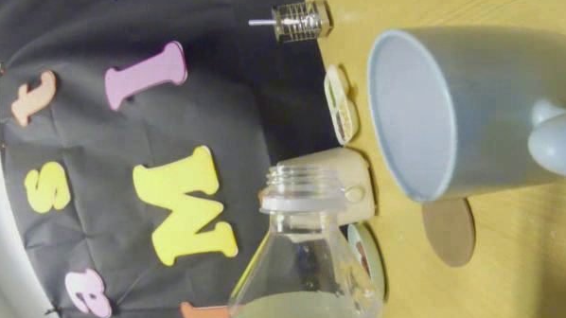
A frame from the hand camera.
Operator: Depth check: is the surface at [314, 137] in front of the surface at [353, 190] from the camera's point of view?
Robot: no
Operator: What distance is the surface at [112, 167] from the camera at, in centimetres? Number only.
Robot: 86.4
Operator: The surface at [213, 306] — depth, in centimetres? Number only.
Robot: 84.3
Operator: distance from camera to the surface at [190, 69], in centimetres? Number only.
Robot: 81.1
Operator: Tell me the distance between the surface at [353, 190] and the surface at [102, 289]. (in centimetres) Number only.
Robot: 99.9
